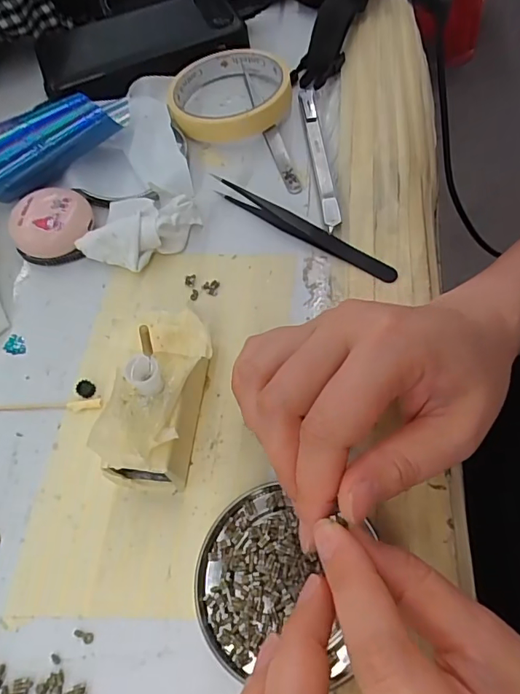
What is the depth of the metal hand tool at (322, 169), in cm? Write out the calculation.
Edge pixels: (302, 88), (332, 231)
Physical span across the line of sight ≈ 9.7 cm
Span in pixels = √((332 - 302)² + (231 - 88)²) = 146 px
Focal length ≈ 480 px
Depth = focal length · physical span / span in pixels = 480 · 9.7 / 146 = 31.9 cm
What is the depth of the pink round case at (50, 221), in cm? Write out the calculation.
Edge pixels: (8, 222), (93, 222)
Physical span across the line of sight ≈ 5.3 cm
Span in pixels = 93 - 8 = 85 px
Depth = focal length · physical span / span in pixels = 480 · 5.3 / 85 = 29.9 cm
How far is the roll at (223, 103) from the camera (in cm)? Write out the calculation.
Edge pixels: (168, 96), (292, 96)
Physical span across the line of sight ≈ 9.0 cm
Span in pixels = 292 - 168 = 124 px
Depth = focal length · physical span / span in pixels = 480 · 9.0 / 124 = 34.8 cm
